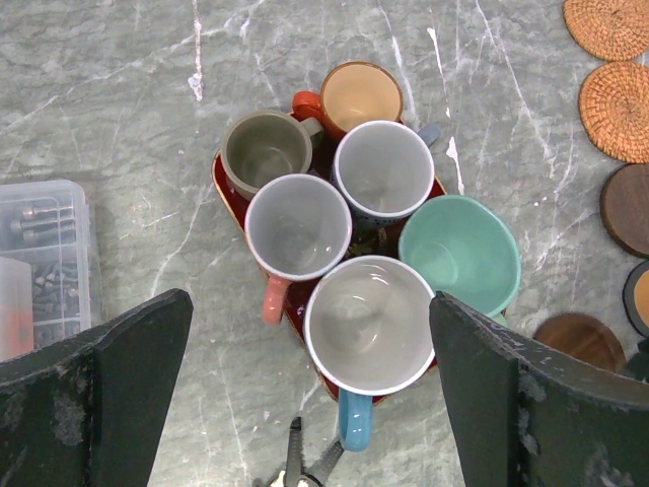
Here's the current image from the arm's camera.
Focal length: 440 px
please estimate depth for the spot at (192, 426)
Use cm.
Somewhere near 33.6 cm.

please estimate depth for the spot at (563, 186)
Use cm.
Somewhere near 40.8 cm.

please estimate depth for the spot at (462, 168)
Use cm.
Somewhere near 40.0 cm.

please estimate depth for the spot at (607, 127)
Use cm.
Somewhere near 41.9 cm.

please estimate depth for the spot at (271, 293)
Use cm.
Somewhere near 29.0 cm.

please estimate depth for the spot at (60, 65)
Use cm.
Somewhere near 37.7 cm.

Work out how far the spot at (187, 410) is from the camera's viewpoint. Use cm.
Maybe 33.8 cm.

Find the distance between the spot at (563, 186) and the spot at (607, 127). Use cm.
~7.8 cm

